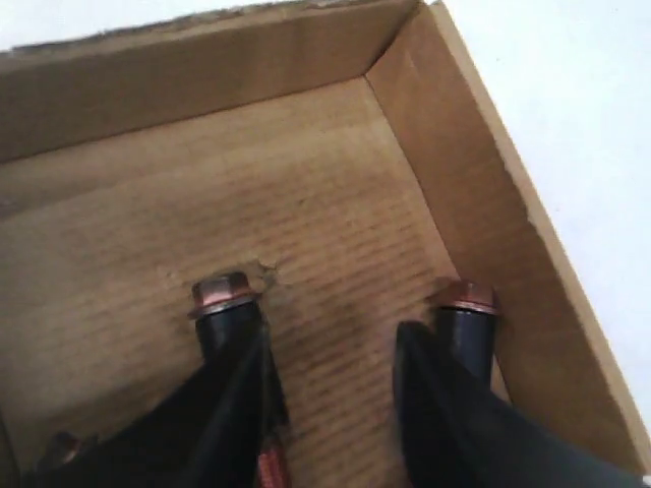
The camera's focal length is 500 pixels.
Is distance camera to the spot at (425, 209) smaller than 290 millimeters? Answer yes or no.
yes
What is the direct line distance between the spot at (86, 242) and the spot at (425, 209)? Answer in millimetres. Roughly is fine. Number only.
107
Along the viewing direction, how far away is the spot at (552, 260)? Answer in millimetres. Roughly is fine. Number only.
138
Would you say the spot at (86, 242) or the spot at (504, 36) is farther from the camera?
spot at (504, 36)
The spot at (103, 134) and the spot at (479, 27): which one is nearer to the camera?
spot at (103, 134)
